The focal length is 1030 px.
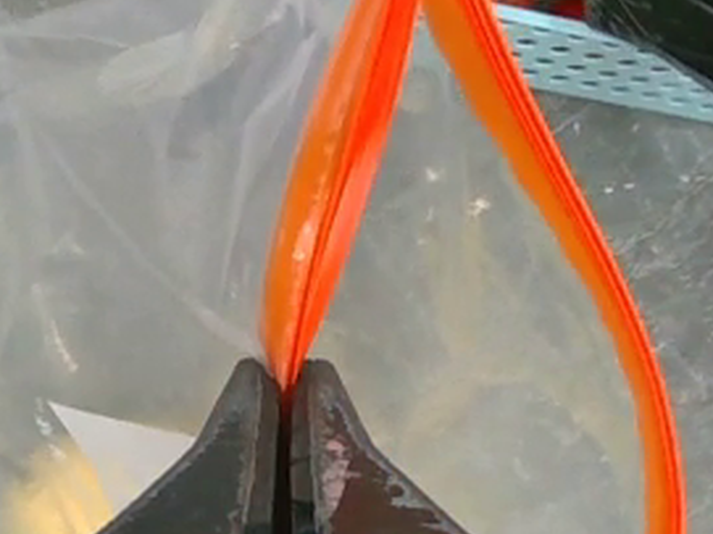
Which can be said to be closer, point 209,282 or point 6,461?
point 6,461

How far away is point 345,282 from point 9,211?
0.464 ft

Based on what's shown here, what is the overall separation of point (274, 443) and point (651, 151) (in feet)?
1.34

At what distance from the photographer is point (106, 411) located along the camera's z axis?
0.41 metres

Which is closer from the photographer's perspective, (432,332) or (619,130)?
(432,332)

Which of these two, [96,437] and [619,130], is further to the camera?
[619,130]

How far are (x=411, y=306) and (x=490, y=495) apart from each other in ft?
0.28

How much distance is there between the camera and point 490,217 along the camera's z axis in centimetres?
46.1

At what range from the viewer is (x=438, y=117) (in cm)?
46.1

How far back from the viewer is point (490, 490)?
0.44 metres

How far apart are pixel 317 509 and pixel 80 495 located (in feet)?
1.08

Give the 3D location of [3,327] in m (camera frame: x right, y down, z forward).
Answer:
(-0.139, 0.024, 0.397)

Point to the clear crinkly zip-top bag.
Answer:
(103, 222)

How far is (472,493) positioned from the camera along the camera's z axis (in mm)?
438

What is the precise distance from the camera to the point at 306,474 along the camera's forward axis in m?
0.10

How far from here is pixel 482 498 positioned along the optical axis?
43.9 centimetres

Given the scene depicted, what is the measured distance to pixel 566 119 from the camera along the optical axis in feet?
1.57

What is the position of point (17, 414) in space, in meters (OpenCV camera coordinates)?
(-0.132, 0.057, 0.393)
